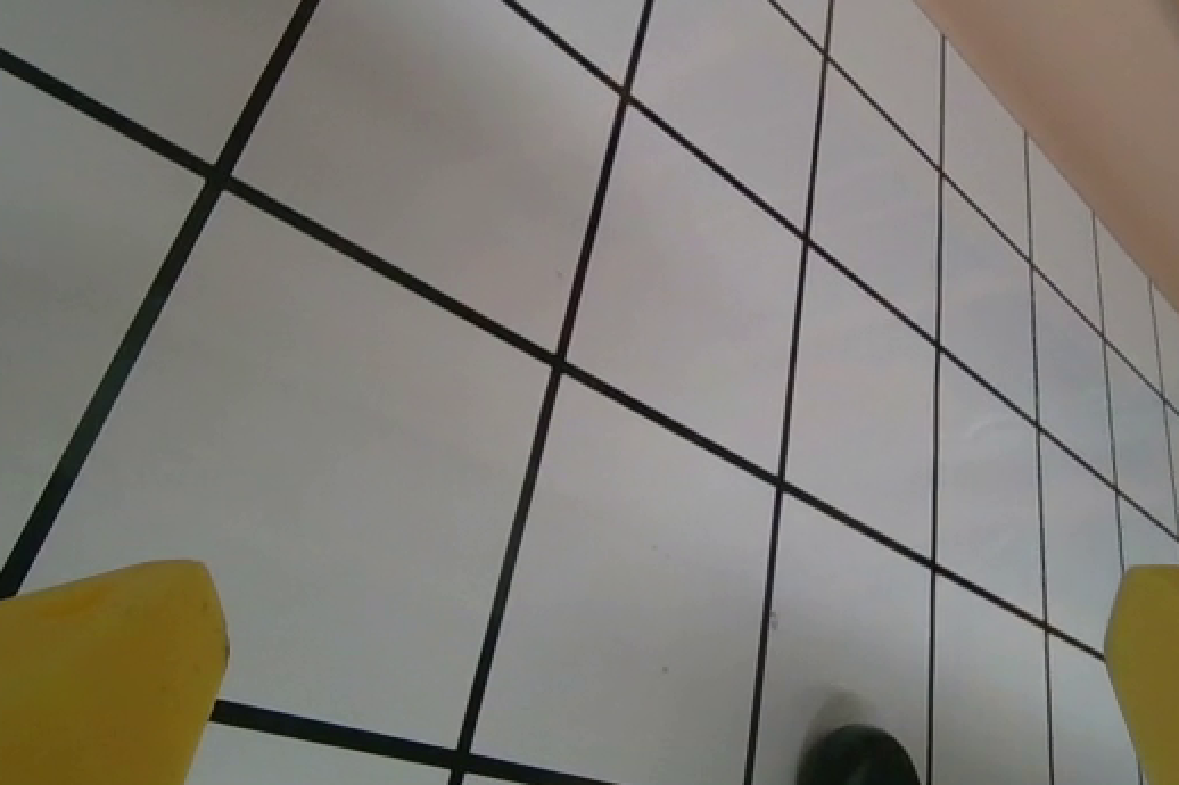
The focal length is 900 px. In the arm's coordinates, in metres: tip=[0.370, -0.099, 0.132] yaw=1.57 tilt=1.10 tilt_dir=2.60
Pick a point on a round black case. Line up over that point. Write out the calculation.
Round black case: at (859, 772)
Where the gripper would land: (208, 628)
Gap right in the picture: about 0.190 m
Gap up in the picture: about -0.035 m
Picture right, in the arm's axes = (cos(yaw), sin(yaw)) = (cos(1.57), sin(1.57)) = (0.001, 1.000)
Picture up, in the arm's axes = (-sin(yaw), cos(yaw)) = (-1.000, 0.001)
Move = gap right * picture right + gap up * picture up = 0.190 * (0.001, 1.000) + (-0.035) * (-1.000, 0.001) = (0.035, 0.190) m
Target = tip + move = (0.370, -0.099) + (0.035, 0.190) = (0.405, 0.091) m
Length of the move = sqrt(0.035^2 + 0.190^2) = 0.193 m
Lined up already (within 0.02 m)? 0.193 >= 0.02, so no
